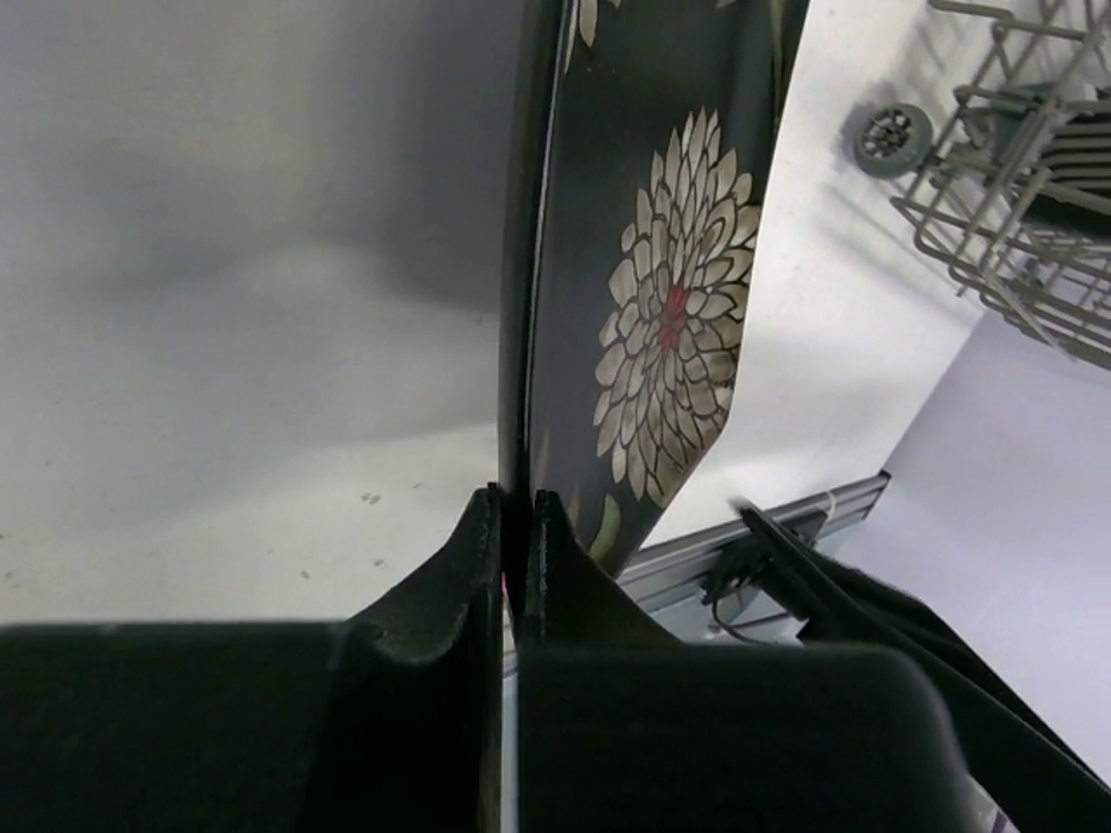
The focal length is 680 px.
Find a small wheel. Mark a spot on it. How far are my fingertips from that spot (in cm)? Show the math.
Where the fingertips would meet: at (526, 501), depth ≈ 14.9 cm
Small wheel: at (893, 146), depth ≈ 32.7 cm
Ahead = object depth − fingertip depth = 32.7 − 14.9 = 17.8 cm
Right of the fingertips ≈ 17.1 cm
Down from the fingertips ≈ -15.1 cm
Total distance = √(ahead² + right² + down²) = √(17.8² + 17.1² + (-15.1)²) = 28.9 cm
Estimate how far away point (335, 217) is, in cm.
19.8
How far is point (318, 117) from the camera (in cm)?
17.9
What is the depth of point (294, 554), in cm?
26.3
